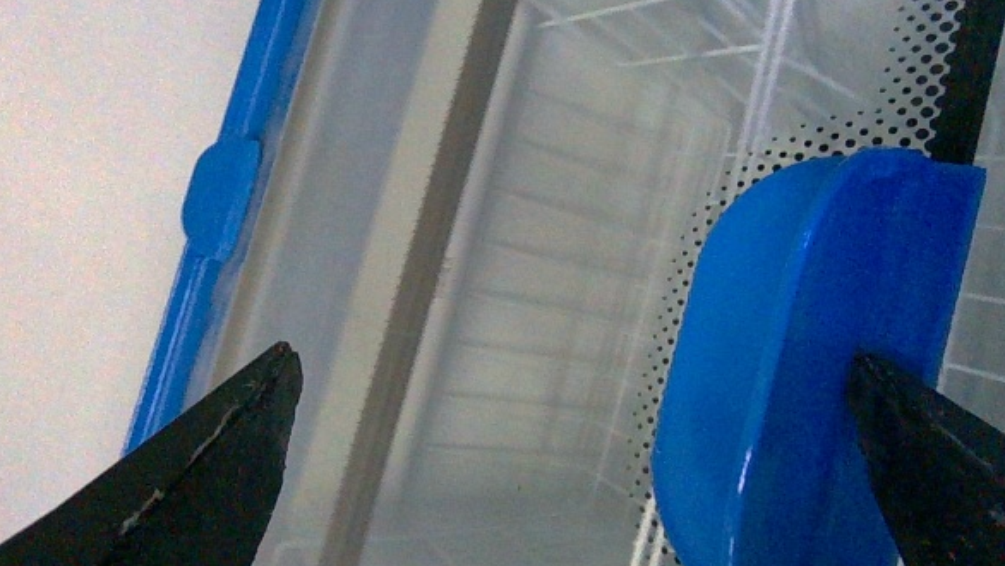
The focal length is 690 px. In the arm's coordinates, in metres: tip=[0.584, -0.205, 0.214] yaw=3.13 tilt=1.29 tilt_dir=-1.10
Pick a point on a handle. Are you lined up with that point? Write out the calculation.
Handle: at (820, 376)
Where the gripper would land if it went straight down: (648, 393)
Gap right in the picture ~ 0.024 m
Gap up in the picture ~ -0.002 m
Picture right, in the arm's axes = (cos(yaw), sin(yaw)) = (cos(3.13), sin(3.13)) = (-1.000, 0.012)
Picture up, in the arm's axes = (-sin(yaw), cos(yaw)) = (-0.012, -1.000)
Move = gap right * picture right + gap up * picture up = 0.024 * (-1.000, 0.012) + (-0.002) * (-0.012, -1.000) = (-0.024, 0.002) m
Target = tip + move = (0.584, -0.205) + (-0.024, 0.002) = (0.560, -0.203) m
Distance to move = sqrt((-0.024)**2 + 0.002**2) = 0.024 m
Lined up (within 0.02 m)? 0.024 >= 0.02, so no
